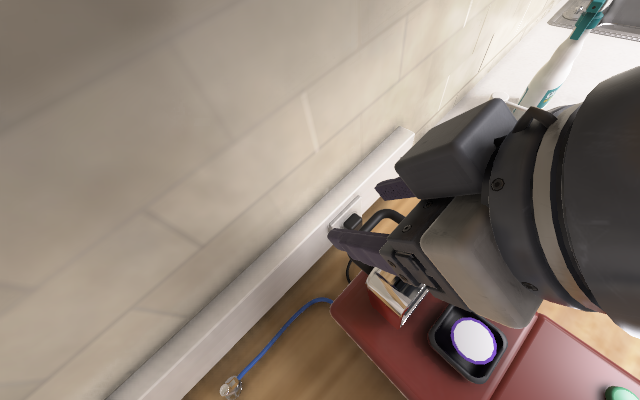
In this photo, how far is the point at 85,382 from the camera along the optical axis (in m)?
0.29

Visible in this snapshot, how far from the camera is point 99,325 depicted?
0.856ft

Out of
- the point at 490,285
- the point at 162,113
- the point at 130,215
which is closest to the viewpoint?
the point at 490,285

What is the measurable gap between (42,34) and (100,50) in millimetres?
23

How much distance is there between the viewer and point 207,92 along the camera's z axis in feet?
0.67

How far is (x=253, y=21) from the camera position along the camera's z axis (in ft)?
0.65

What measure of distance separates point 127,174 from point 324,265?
1.347 ft

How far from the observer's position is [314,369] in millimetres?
438

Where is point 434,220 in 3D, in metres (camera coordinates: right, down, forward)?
(0.044, 0.008, 0.093)

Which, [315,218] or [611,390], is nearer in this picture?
[611,390]

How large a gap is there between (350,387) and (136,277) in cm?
38.0

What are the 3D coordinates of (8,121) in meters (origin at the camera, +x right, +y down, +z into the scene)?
(-0.178, -0.045, 0.138)

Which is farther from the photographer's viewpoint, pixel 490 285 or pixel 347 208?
pixel 347 208

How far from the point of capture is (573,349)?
24.5 centimetres

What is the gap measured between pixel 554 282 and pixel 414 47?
42.7 centimetres

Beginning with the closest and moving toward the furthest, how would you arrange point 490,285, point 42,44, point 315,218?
point 490,285 → point 42,44 → point 315,218

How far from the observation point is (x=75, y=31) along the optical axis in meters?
0.14

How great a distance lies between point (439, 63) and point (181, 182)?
0.52m

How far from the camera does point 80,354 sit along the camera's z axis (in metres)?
0.27

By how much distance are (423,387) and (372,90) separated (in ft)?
1.26

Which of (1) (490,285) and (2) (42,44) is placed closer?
(1) (490,285)

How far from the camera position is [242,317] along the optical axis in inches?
16.02

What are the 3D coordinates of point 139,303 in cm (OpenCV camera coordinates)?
(-21.2, 12.1, 28.3)
